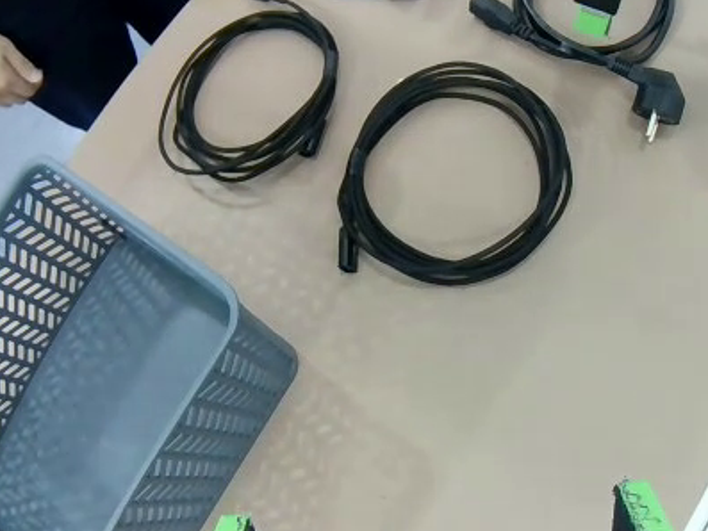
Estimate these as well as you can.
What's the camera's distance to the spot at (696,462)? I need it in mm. It's about 362 millimeters away.
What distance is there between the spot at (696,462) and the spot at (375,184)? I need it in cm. roughly 30.2 centimeters
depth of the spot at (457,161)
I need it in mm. About 469 millimeters.
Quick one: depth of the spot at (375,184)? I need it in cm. Depth: 47.9 centimeters.
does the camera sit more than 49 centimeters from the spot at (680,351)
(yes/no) no
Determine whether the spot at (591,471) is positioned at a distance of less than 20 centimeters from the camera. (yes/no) no
